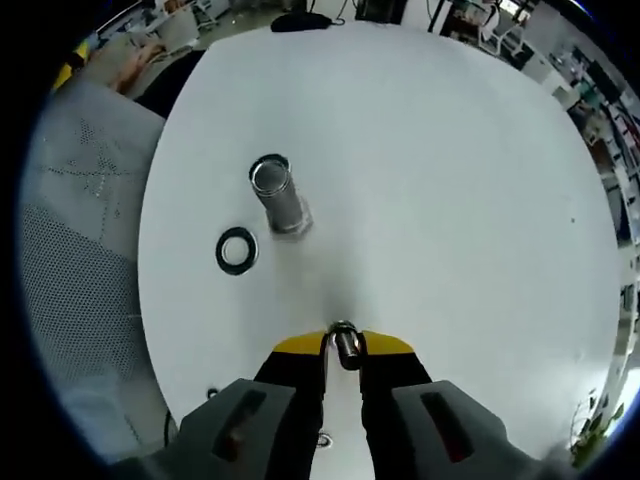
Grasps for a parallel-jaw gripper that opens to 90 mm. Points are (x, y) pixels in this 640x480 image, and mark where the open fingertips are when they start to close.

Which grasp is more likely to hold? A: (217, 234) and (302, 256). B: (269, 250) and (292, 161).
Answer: B

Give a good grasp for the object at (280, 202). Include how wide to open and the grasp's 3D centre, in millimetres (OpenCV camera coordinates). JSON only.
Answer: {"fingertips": [[276, 234], [292, 174]], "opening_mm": 38, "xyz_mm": [-28, -22, 118]}

